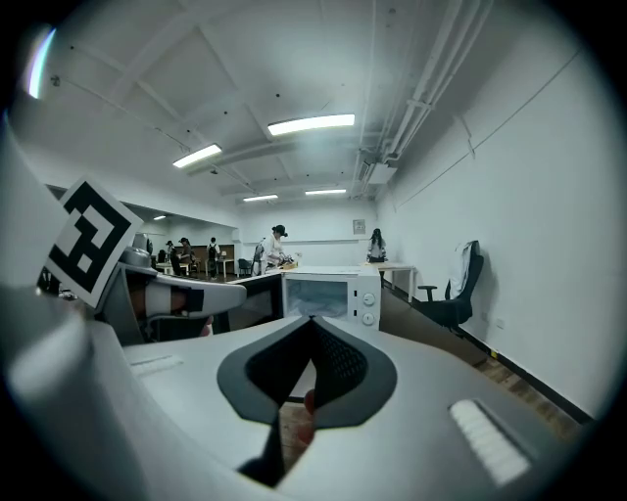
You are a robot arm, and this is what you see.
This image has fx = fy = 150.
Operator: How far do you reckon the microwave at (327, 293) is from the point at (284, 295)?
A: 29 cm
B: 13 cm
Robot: A: 29 cm
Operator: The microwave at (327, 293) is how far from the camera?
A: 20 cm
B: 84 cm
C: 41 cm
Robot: B: 84 cm
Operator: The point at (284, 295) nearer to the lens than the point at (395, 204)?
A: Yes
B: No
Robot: A: Yes
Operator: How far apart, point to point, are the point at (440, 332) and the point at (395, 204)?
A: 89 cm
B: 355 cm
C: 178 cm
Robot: B: 355 cm
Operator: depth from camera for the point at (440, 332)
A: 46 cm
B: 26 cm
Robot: A: 46 cm
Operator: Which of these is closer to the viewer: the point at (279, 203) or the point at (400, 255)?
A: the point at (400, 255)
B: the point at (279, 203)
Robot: A: the point at (400, 255)
